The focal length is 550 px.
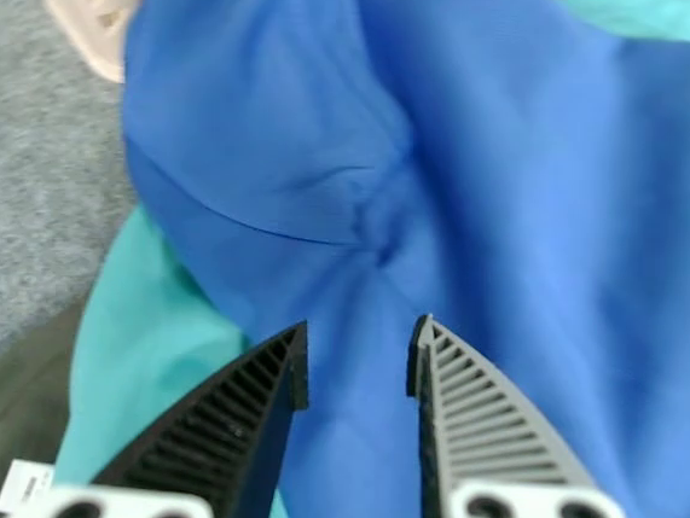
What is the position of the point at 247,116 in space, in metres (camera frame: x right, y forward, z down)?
(-0.037, 0.204, -0.053)

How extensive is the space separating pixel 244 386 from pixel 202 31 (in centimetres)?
15.2

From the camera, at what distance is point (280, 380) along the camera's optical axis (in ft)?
0.356

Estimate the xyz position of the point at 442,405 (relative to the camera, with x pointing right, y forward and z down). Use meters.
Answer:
(0.017, 0.097, 0.026)

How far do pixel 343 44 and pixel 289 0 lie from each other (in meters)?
0.027

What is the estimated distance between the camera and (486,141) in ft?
0.655

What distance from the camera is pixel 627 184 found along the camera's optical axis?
21.4cm

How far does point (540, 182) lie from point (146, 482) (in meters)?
0.169

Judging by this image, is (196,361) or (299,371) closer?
(299,371)

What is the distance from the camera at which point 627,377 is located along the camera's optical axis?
0.670ft

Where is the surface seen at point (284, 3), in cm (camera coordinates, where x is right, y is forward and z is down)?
(-2.3, 21.1, -9.9)

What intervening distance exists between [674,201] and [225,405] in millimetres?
191

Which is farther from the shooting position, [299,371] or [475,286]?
[475,286]

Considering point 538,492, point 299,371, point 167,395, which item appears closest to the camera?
point 538,492

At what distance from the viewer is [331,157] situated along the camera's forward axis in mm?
204

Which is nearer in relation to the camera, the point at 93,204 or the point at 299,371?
the point at 299,371

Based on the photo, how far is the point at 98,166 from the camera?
0.225 metres

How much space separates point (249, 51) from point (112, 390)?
13.1 cm

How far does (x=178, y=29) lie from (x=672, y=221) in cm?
20.0

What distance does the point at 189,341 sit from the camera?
0.183 meters

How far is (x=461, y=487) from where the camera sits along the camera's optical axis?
78 millimetres

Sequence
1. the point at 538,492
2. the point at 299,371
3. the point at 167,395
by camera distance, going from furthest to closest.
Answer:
the point at 167,395
the point at 299,371
the point at 538,492

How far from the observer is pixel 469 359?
0.360ft
